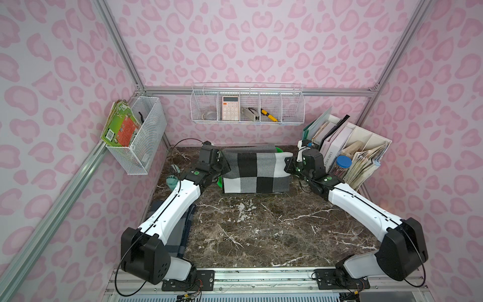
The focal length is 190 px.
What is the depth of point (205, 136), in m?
1.239
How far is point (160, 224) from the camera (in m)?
0.445
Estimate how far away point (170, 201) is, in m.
0.491
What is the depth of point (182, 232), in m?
0.853
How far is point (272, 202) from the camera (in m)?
0.971
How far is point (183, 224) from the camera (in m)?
0.869
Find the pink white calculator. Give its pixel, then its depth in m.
(228, 113), 0.970 m
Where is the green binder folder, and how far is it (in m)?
(311, 129), 0.860 m
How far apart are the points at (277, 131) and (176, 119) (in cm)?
61.6
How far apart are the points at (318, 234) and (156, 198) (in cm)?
82.8
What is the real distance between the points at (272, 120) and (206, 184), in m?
0.554
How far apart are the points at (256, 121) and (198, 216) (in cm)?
55.0
